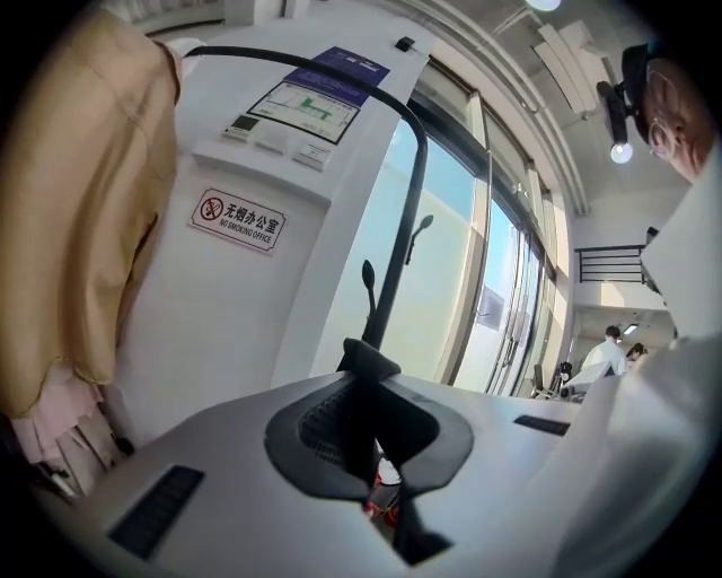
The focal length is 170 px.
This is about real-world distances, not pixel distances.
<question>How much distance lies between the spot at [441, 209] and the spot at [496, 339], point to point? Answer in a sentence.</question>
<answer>My estimate is 129.6cm.</answer>
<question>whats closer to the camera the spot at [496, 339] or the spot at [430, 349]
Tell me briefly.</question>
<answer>Looks like the spot at [430, 349].</answer>
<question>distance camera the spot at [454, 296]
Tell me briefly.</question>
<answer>Somewhere near 114.2cm.</answer>
